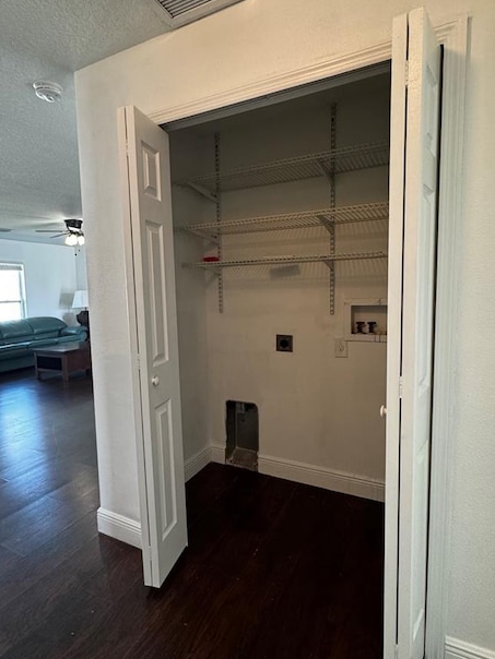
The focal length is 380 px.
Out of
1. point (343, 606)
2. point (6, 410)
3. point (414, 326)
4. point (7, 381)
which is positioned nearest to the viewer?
point (414, 326)

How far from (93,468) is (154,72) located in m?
2.73

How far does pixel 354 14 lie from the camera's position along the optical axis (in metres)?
1.37

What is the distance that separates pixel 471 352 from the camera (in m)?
1.31

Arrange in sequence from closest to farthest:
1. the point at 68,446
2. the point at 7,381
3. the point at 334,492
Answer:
the point at 334,492 < the point at 68,446 < the point at 7,381

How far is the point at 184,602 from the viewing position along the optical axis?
169 cm

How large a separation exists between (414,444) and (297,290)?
4.97ft

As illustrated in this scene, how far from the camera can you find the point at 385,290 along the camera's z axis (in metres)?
2.28

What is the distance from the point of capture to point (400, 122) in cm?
105

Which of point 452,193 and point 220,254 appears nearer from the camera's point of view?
point 452,193

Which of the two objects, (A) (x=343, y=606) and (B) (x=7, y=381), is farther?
(B) (x=7, y=381)

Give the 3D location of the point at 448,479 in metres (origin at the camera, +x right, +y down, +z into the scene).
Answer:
(0.68, 0.51, 1.37)

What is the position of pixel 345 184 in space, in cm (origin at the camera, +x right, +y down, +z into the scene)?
(58, -87, 235)

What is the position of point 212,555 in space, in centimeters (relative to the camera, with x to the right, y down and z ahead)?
(-19, 117, 197)

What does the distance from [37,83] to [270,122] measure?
4.54 feet

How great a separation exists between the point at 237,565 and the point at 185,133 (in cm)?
260

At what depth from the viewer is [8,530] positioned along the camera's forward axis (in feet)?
7.23

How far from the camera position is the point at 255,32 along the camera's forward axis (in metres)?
1.52

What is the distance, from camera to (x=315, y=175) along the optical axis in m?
2.40

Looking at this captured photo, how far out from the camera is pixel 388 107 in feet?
7.26

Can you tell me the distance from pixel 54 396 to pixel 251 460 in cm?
349

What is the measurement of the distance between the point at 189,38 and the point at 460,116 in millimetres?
1168

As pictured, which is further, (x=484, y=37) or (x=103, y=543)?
(x=103, y=543)
